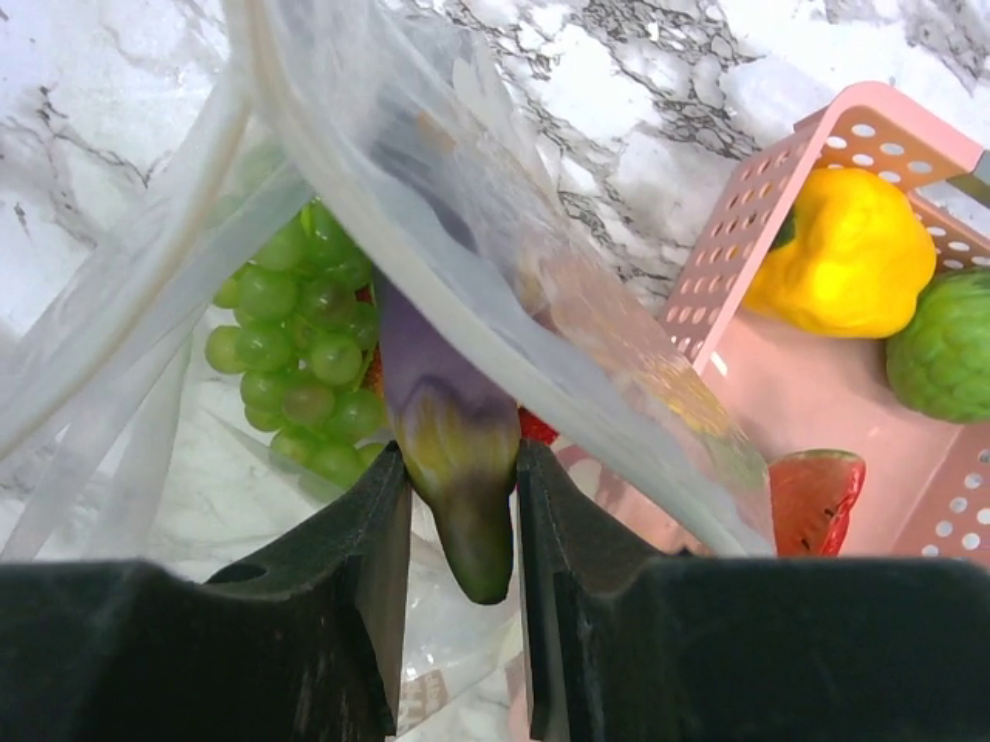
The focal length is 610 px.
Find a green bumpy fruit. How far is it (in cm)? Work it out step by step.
Location: (944, 348)
Edges: (937, 275), (937, 418)
Size in pixels = 418 − 275 = 143 px
Actual size ≈ 6.8 cm
Distance = focal length × actual size / size in pixels = 610 × 6.8 / 143 = 29.0 cm
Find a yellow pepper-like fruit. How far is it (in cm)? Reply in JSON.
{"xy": [845, 254], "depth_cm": 24.4}
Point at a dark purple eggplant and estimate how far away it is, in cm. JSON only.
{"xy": [450, 419], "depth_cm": 12.8}
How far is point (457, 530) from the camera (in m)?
0.12
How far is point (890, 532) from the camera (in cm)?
34.4
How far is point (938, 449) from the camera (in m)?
0.34
